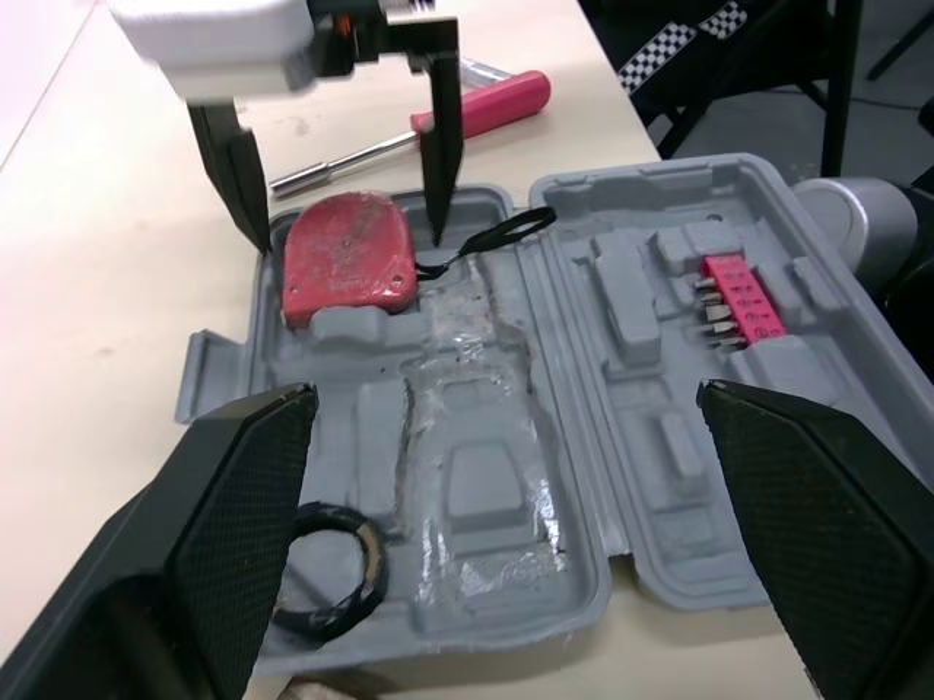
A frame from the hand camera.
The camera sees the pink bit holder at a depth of 23.2 cm.
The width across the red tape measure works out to 5.9 cm.
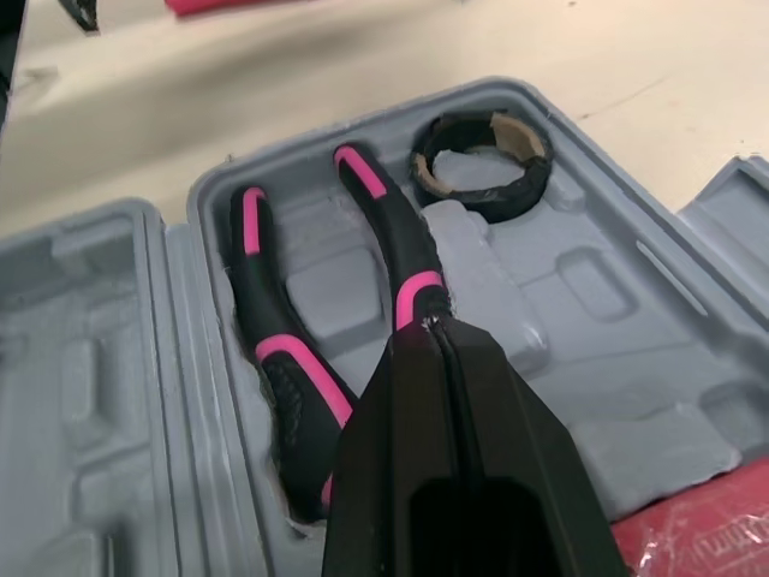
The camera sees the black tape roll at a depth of 14.7 cm.
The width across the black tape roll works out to 4.2 cm.
